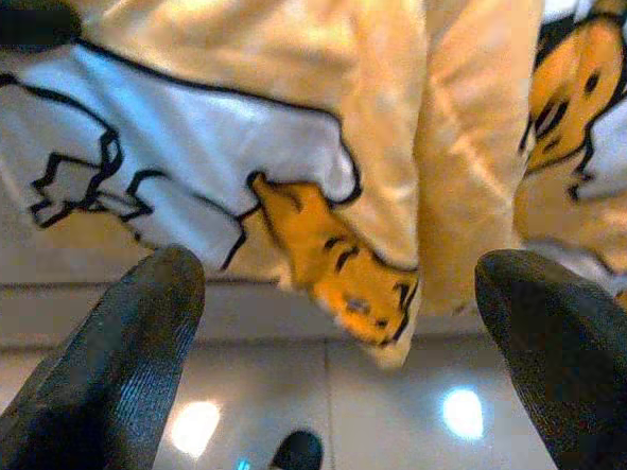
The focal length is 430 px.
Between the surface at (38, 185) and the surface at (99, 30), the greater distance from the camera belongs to the surface at (38, 185).
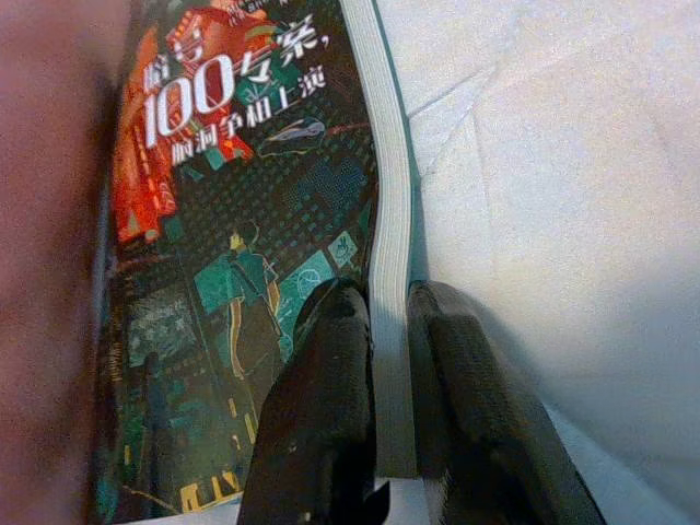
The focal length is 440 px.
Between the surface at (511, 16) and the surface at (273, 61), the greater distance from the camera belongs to the surface at (273, 61).
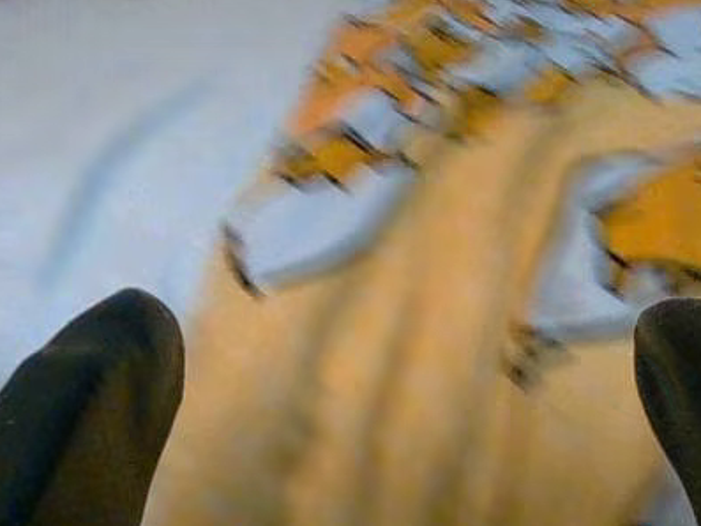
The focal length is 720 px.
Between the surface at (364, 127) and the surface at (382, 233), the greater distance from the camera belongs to the surface at (364, 127).
